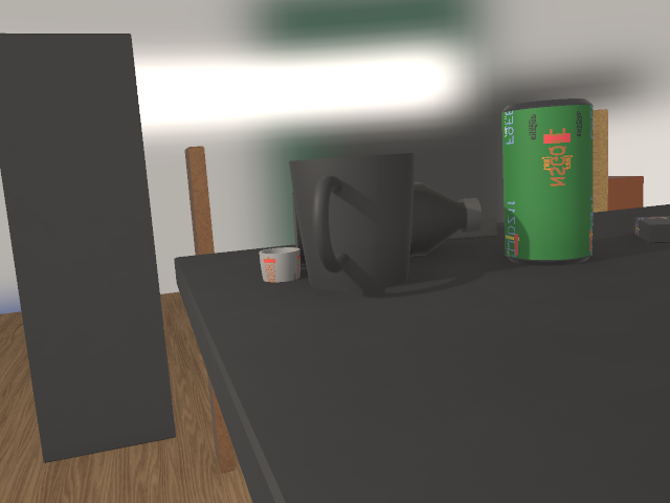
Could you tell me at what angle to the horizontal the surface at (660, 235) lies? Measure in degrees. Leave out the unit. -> 90
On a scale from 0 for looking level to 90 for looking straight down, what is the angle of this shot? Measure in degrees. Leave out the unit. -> 9
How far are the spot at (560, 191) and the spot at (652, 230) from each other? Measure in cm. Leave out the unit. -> 13.8
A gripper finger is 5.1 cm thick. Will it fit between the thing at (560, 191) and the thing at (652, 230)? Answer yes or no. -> Yes
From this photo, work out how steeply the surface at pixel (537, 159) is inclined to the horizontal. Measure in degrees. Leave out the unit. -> 90
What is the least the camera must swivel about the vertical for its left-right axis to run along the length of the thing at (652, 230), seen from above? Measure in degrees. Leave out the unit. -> 75
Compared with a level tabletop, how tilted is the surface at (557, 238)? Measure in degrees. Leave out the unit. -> 90
